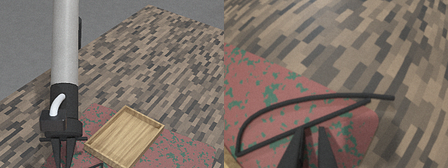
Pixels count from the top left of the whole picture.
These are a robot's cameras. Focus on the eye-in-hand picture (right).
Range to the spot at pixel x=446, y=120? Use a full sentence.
In this image, the depth of the spot at pixel x=446, y=120 is roughly 134 mm.
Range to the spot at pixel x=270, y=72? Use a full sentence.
In this image, the depth of the spot at pixel x=270, y=72 is roughly 146 mm.
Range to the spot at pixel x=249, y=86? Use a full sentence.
In this image, the depth of the spot at pixel x=249, y=86 is roughly 139 mm.
